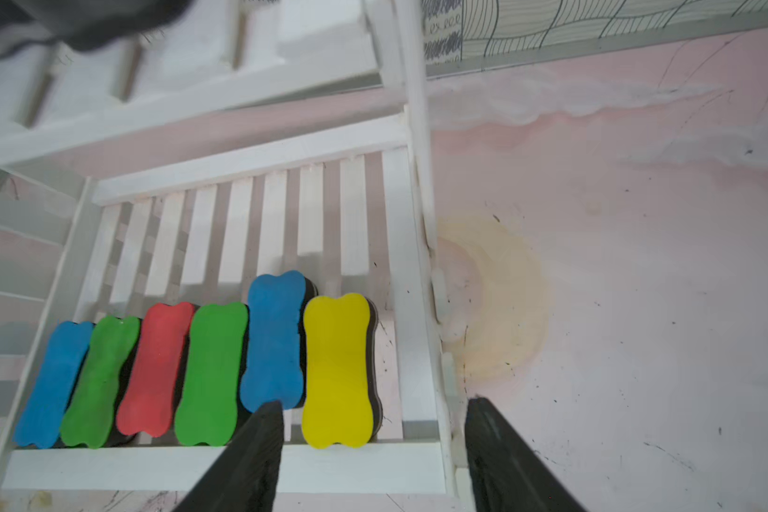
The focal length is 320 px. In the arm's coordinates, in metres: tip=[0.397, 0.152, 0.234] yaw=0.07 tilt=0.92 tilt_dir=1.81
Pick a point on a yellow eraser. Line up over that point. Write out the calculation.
Yellow eraser: pixel (342, 410)
Spot straight below the gripper: (405, 407)
Gap right in the image ≈ -0.031 m
Gap up in the image ≈ -0.001 m
Image right, in the arm's axes = (cos(yaw), sin(yaw)) = (cos(0.07), sin(0.07)) = (0.998, 0.070)
Image up, in the arm's axes = (-sin(yaw), cos(yaw)) = (-0.070, 0.998)
Move = gap right * image right + gap up * image up = -0.031 * (0.998, 0.070) + (-0.001) * (-0.070, 0.998) = (-0.031, -0.003) m
New position = tip + move = (0.397, 0.152) + (-0.031, -0.003) = (0.366, 0.149) m
Length of the move = sqrt((-0.031)^2 + (-0.003)^2) = 0.031 m
Lined up before moving (within 0.02 m)? 0.031 >= 0.02, so no
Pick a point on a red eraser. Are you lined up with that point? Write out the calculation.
Red eraser: pixel (147, 403)
Spot straight below the gripper: (405, 407)
Gap right in the image ≈ -0.149 m
Gap up in the image ≈ -0.001 m
Image right, in the arm's axes = (cos(yaw), sin(yaw)) = (cos(0.07), sin(0.07)) = (0.998, 0.070)
Image up, in the arm's axes = (-sin(yaw), cos(yaw)) = (-0.070, 0.998)
Move = gap right * image right + gap up * image up = -0.149 * (0.998, 0.070) + (-0.001) * (-0.070, 0.998) = (-0.149, -0.011) m
New position = tip + move = (0.397, 0.152) + (-0.149, -0.011) = (0.248, 0.141) m
Length of the move = sqrt((-0.149)^2 + (-0.011)^2) = 0.149 m
Lined up (within 0.02 m)? 0.149 >= 0.02, so no
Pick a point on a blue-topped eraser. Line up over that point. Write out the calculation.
Blue-topped eraser: pixel (37, 427)
Spot straight below the gripper: (405, 407)
Gap right in the image ≈ -0.230 m
Gap up in the image ≈ -0.014 m
Image right, in the arm's axes = (cos(yaw), sin(yaw)) = (cos(0.07), sin(0.07)) = (0.998, 0.070)
Image up, in the arm's axes = (-sin(yaw), cos(yaw)) = (-0.070, 0.998)
Move = gap right * image right + gap up * image up = -0.230 * (0.998, 0.070) + (-0.014) * (-0.070, 0.998) = (-0.229, -0.030) m
New position = tip + move = (0.397, 0.152) + (-0.229, -0.030) = (0.168, 0.122) m
Length of the move = sqrt((-0.229)^2 + (-0.030)^2) = 0.231 m
Lined up before moving (within 0.02 m)? 0.231 >= 0.02, so no
